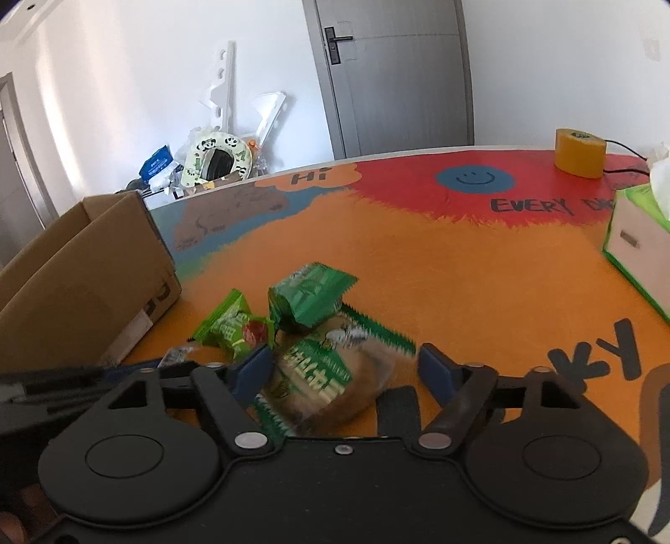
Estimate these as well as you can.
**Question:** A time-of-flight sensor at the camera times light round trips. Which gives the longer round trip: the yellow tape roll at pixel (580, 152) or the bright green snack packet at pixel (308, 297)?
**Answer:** the yellow tape roll

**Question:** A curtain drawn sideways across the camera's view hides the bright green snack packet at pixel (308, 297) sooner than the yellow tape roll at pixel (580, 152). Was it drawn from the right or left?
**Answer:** left

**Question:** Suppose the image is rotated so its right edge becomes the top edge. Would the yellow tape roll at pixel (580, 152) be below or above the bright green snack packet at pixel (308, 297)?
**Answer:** above

